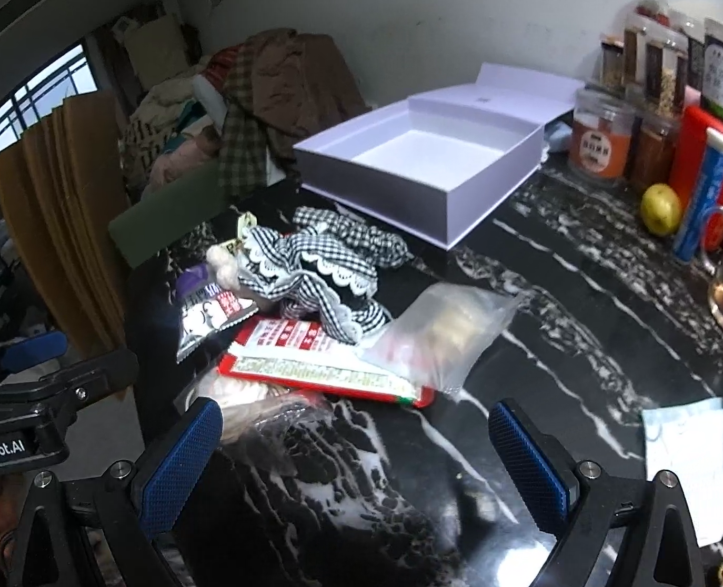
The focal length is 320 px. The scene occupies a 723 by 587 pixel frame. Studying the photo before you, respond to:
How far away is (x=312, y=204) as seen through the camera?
364mm

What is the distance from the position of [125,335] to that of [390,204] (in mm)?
305

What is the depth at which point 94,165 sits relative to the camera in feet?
2.37

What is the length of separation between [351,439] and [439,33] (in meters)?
0.82

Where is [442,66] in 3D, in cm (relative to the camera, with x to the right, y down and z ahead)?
(19.9, -55.8, 63.3)

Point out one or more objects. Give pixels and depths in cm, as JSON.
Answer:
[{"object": "flat red packet", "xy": [319, 365], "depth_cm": 19.1}, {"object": "black-and-white gingham cloth", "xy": [319, 265], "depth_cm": 19.5}]

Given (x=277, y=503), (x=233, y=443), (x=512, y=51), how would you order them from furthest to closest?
(x=512, y=51), (x=233, y=443), (x=277, y=503)

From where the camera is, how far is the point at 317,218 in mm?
251

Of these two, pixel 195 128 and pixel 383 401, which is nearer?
pixel 383 401

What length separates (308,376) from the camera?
185 millimetres

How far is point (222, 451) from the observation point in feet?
0.59

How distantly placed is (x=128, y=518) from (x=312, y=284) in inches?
6.42

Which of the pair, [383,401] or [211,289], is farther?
[211,289]

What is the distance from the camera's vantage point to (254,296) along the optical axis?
8.32 inches

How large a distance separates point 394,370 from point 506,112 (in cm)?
36.8

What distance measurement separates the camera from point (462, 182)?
0.787ft

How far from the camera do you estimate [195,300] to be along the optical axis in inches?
8.16

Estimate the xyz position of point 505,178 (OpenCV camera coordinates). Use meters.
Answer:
(0.148, -0.119, 0.296)
